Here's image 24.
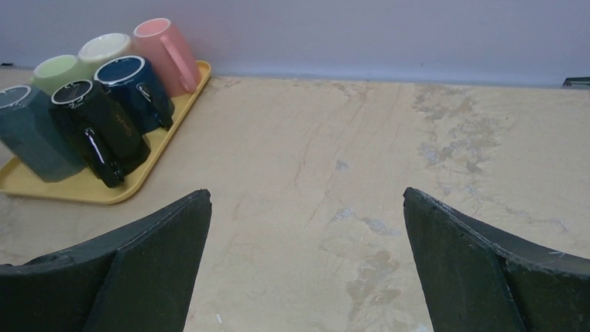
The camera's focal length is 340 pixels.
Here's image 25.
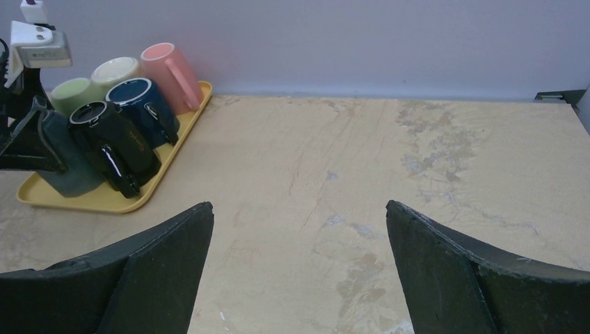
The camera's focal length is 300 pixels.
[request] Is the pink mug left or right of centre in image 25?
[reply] left
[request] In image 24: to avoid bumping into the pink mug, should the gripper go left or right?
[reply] right
